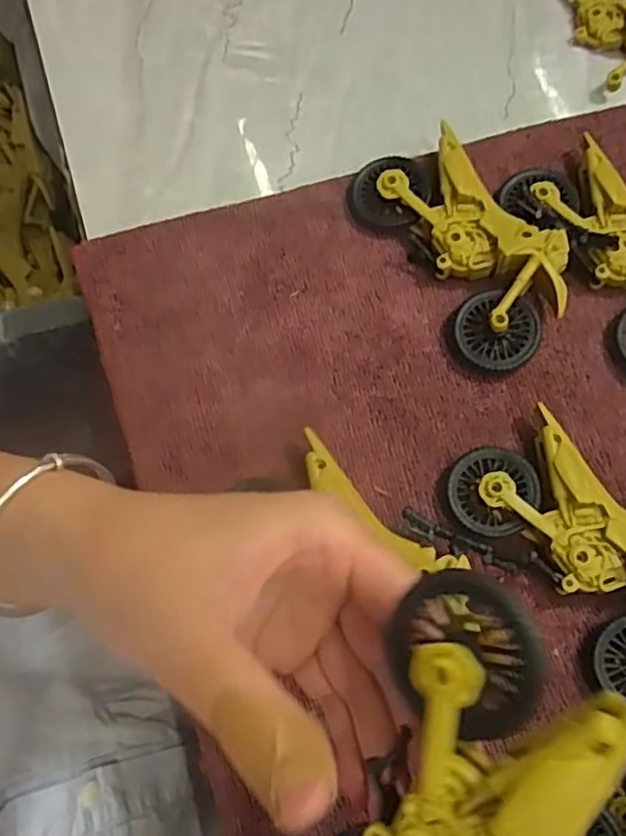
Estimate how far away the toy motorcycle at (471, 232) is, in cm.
30.0
